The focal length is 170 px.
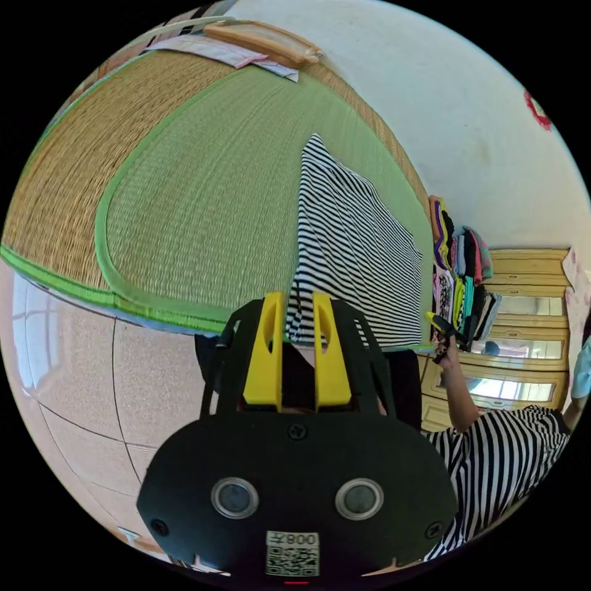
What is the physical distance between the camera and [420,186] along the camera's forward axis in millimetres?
833

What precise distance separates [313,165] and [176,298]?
0.307m

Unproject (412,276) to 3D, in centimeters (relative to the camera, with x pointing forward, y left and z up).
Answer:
(55.9, -42.9, 9.3)

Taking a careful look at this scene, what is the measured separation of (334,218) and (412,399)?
64.4 cm

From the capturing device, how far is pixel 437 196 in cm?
93.0

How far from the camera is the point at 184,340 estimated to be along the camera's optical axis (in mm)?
665

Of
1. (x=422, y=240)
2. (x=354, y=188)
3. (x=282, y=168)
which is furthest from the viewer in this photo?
(x=422, y=240)

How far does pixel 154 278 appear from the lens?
0.466 feet

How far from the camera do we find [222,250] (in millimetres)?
186

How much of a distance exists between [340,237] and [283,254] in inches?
4.99

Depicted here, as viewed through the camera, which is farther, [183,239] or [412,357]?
[412,357]

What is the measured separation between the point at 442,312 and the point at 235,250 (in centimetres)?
121.0

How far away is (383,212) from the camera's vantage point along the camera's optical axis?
41.8 centimetres

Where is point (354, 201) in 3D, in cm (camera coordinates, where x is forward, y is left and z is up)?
(33.0, -12.6, 21.7)

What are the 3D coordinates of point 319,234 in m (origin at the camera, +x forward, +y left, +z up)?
(0.263, -0.035, 0.105)

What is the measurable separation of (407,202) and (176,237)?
0.849 meters

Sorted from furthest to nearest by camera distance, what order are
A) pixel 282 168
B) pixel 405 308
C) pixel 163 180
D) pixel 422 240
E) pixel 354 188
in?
1. pixel 422 240
2. pixel 405 308
3. pixel 354 188
4. pixel 282 168
5. pixel 163 180

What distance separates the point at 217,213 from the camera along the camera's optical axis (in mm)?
179

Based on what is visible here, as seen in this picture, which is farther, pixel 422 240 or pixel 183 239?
pixel 422 240

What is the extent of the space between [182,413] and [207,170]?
0.979 m

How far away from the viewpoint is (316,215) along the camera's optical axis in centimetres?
26.3

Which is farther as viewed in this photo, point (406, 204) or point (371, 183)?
point (406, 204)

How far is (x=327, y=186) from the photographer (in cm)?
28.0
